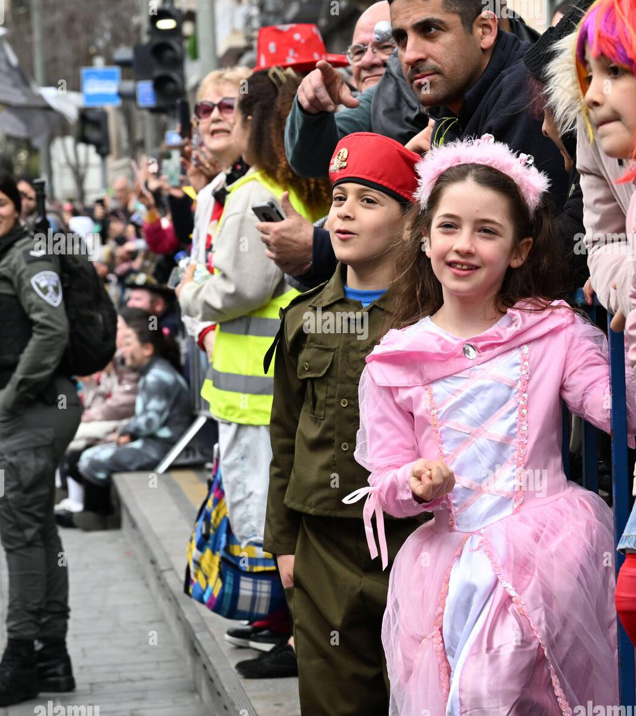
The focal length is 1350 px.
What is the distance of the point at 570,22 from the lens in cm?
325

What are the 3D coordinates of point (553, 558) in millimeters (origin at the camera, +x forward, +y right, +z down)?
(2921, 510, 433)

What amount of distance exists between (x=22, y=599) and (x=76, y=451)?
4.67 m

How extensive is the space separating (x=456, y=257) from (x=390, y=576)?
2.58 ft

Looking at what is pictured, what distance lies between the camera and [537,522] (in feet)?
9.78

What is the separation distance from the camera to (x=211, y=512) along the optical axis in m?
5.89

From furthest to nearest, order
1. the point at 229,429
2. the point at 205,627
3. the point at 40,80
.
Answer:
the point at 40,80
the point at 205,627
the point at 229,429

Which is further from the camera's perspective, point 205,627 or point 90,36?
point 90,36

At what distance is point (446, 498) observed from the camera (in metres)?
3.07

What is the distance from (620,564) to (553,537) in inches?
6.0

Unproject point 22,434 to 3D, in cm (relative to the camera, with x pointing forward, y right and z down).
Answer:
(638, -139, 36)

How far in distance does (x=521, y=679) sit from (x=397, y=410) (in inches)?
26.8

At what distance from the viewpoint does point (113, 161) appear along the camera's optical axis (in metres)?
54.9

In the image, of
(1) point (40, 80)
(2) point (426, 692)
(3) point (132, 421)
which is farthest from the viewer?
(1) point (40, 80)

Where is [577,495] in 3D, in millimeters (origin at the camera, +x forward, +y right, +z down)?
(3092, 594, 314)

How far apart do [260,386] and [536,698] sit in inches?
106

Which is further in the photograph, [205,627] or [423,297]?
[205,627]

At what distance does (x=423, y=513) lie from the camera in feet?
11.7

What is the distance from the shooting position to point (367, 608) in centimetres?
369

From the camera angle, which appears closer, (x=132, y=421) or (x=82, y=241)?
(x=82, y=241)

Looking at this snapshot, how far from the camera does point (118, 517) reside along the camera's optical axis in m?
10.9

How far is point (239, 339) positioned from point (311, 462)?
5.82 feet

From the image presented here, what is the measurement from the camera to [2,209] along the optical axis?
666cm
